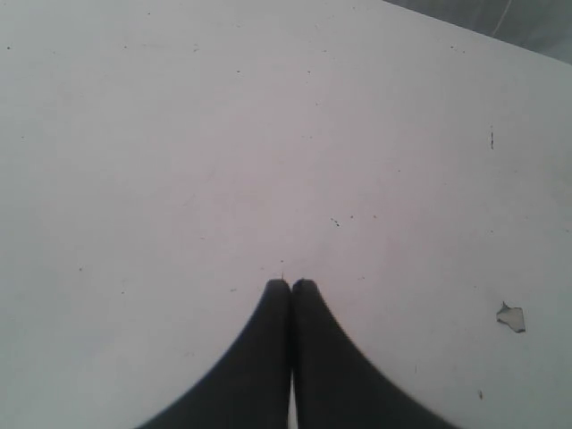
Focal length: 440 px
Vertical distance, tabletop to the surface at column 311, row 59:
0.0 centimeters
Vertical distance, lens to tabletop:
25.1 centimeters
